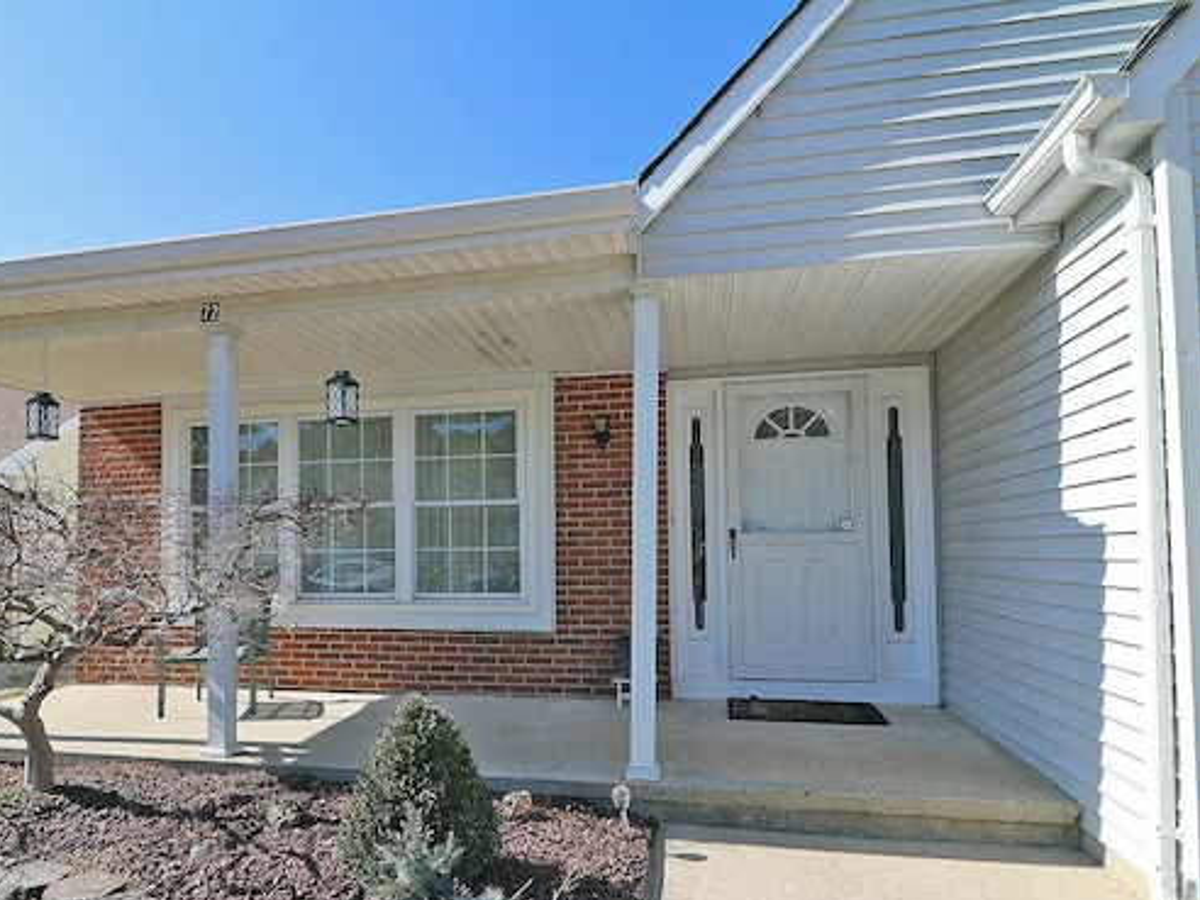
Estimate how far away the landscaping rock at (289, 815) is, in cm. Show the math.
Edge pixels: (266, 817), (311, 815)
Actual span: about 20.4 cm
Span in the image = sqrt((311 - 266)^2 + (817 - 815)^2) = 45 px
Focal length: about 720 px
Depth = focal length * actual span / span in the image = 720 * 20.4 / 45 = 326.4 cm
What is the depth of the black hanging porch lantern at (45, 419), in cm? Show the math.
Edge pixels: (42, 391), (42, 441)
Actual span: about 33.3 cm
Span in the image = 441 - 391 = 50 px
Depth = focal length * actual span / span in the image = 720 * 33.3 / 50 = 479.5 cm
